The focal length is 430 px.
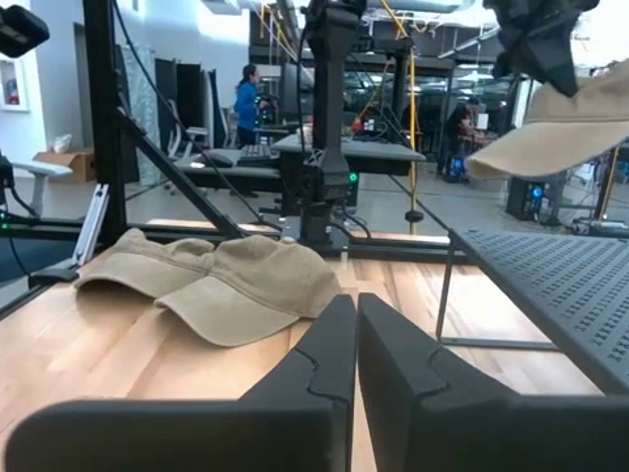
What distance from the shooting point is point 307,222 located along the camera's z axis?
0.767 meters

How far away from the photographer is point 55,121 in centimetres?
499.2

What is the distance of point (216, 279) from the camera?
1.766 ft

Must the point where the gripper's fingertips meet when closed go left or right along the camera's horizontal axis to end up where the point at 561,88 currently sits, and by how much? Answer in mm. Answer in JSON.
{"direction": "right", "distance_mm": 244}

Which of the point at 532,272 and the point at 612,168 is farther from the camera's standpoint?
the point at 612,168

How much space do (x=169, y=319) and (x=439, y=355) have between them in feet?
1.628

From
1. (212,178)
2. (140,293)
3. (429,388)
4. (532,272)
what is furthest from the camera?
(212,178)

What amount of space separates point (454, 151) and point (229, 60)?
264.0 cm

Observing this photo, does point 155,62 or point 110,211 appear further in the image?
point 155,62

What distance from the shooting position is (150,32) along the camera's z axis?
457.3 centimetres

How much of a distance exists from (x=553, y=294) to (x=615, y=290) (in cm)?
6.3

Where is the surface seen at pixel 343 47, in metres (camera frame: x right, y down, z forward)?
(0.047, -0.300, 0.675)

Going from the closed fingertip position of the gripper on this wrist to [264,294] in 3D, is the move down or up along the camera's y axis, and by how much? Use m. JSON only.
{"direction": "down", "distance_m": 0.054}

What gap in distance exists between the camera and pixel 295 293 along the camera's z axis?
53.2 cm

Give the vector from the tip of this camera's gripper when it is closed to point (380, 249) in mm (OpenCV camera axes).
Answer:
(111, 6, 676)

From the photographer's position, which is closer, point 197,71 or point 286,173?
point 286,173

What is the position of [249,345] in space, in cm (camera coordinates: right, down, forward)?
(-7.2, 12.2, 47.2)

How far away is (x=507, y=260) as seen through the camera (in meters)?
0.397

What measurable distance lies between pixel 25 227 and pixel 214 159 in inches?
25.52

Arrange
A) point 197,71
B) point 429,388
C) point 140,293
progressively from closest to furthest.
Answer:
point 429,388 < point 140,293 < point 197,71

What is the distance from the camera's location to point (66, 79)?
16.536 ft

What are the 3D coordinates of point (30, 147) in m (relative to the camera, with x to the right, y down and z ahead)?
(-3.241, -1.012, 4.858)

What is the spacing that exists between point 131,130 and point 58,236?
0.797 ft

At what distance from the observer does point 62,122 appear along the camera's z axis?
5.102 metres

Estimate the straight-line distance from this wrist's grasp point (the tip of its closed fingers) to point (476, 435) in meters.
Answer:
0.065

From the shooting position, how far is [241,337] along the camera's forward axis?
1.564 ft

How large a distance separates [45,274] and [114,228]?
17.5 centimetres
